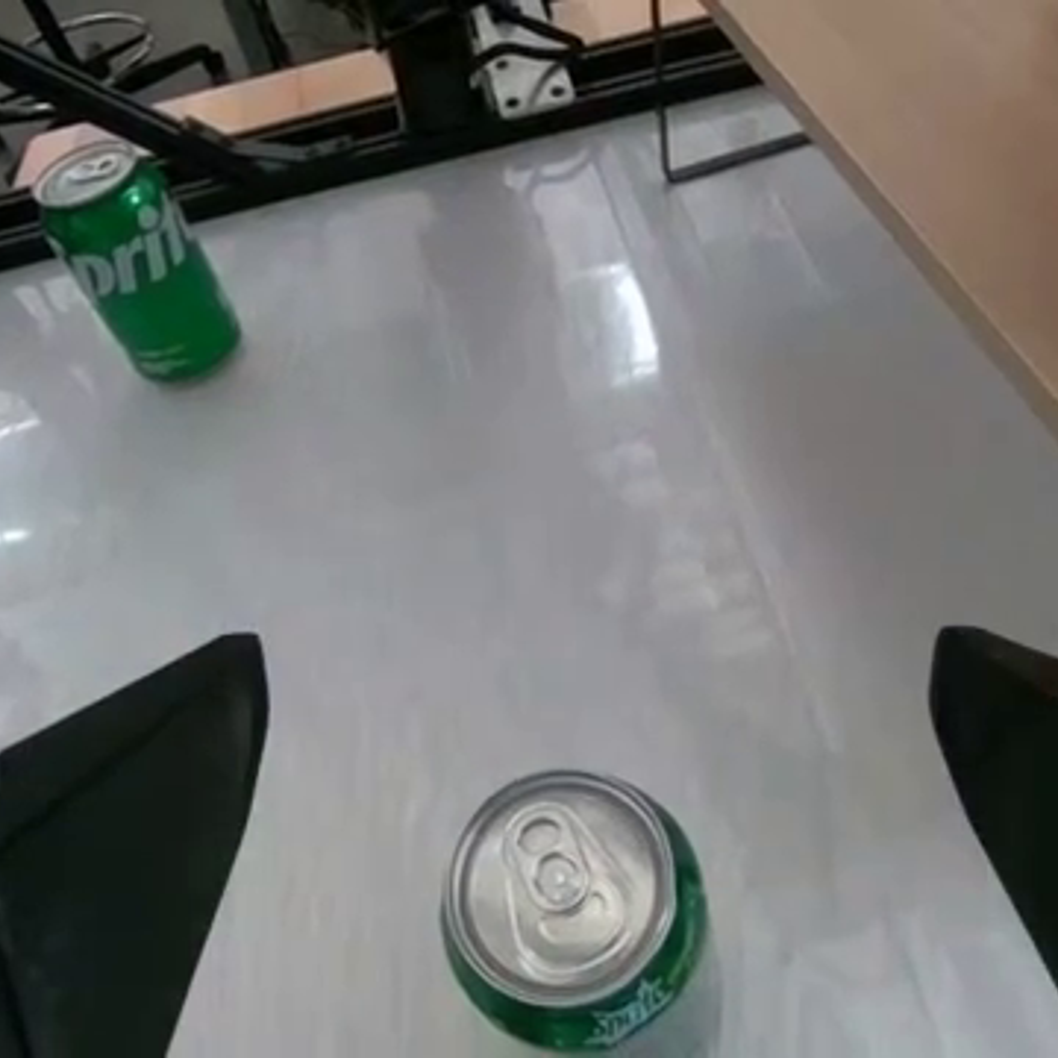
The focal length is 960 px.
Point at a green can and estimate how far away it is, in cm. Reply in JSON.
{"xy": [121, 239], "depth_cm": 47.7}
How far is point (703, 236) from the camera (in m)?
0.555
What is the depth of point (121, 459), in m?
0.529
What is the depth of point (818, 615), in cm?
39.0
